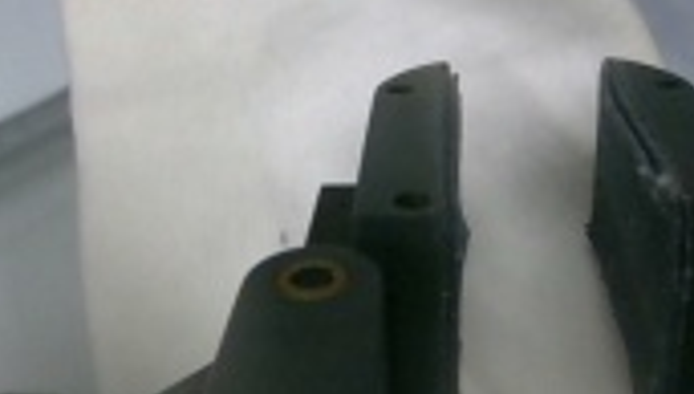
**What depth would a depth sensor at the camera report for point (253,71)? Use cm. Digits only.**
11.1

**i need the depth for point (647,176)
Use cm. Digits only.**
7.7

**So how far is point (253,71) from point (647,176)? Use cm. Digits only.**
5.3

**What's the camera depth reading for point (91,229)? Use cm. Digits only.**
11.4

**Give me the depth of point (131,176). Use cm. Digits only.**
11.2

